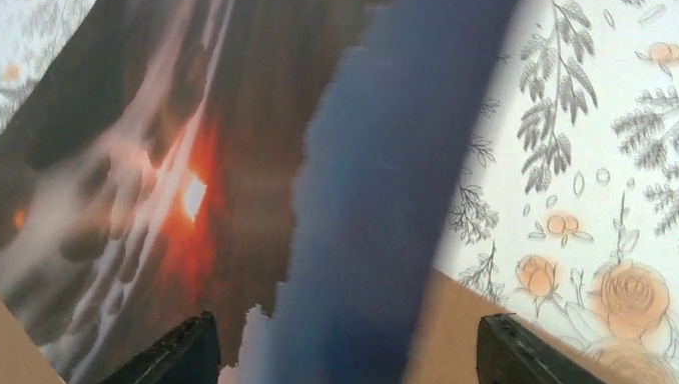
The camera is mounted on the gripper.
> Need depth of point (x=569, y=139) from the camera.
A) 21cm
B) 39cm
A
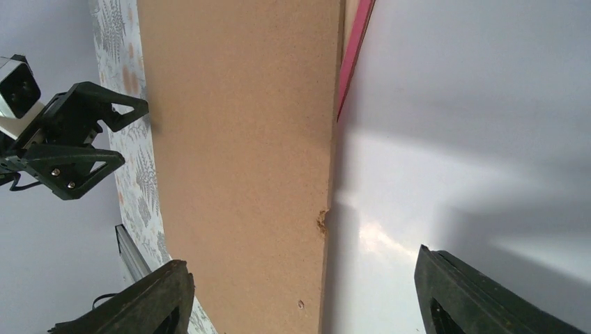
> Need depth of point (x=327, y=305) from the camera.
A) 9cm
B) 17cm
B
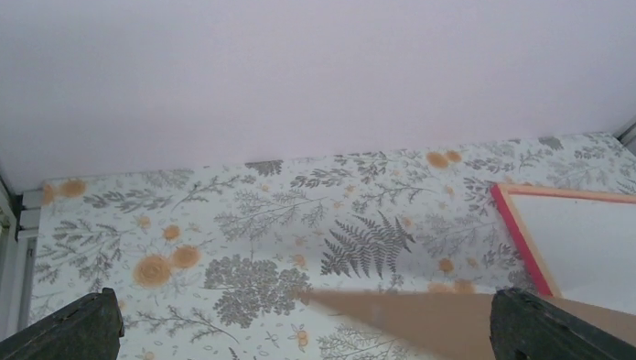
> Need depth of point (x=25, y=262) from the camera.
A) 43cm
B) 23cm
A
